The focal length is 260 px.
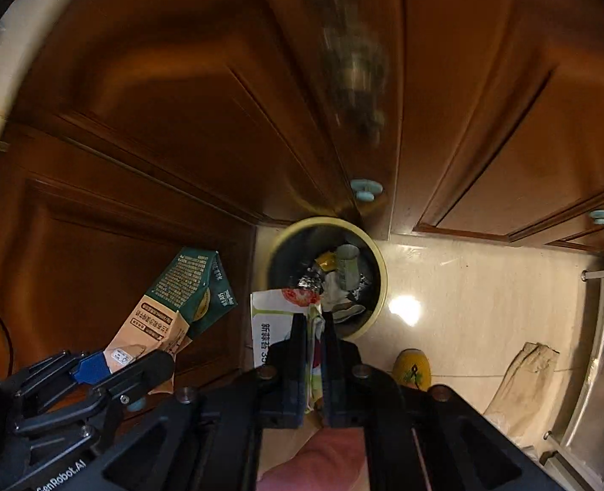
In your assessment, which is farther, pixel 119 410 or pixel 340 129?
pixel 340 129

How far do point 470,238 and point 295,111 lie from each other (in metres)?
0.55

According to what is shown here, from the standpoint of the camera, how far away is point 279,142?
0.23m

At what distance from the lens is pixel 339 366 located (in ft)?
0.28

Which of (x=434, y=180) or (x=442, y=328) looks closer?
(x=434, y=180)

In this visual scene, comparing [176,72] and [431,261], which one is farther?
[431,261]

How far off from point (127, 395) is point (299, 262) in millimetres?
550

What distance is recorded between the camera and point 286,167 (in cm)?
28.6

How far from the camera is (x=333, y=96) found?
0.460 feet

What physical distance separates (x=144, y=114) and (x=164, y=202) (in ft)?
0.83

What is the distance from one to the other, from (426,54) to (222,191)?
1.237ft

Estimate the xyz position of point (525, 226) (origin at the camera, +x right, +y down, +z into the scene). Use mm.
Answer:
(419, -40, 354)

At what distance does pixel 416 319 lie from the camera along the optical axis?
24.25 inches

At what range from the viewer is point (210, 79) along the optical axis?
13.6 centimetres

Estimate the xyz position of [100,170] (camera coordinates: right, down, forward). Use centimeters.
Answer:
(-27.9, -10.5, 26.8)

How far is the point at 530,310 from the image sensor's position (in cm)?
50.8

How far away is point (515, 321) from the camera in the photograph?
1.711 ft

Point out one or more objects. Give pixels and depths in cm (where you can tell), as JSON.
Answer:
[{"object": "bin", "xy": [380, 300], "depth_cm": 42.7}, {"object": "beige trouser leg", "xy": [523, 381]}, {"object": "carton", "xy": [175, 308]}, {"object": "yellow slipper", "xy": [412, 370], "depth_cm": 55.9}, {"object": "floor", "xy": [480, 292], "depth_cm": 56.9}]
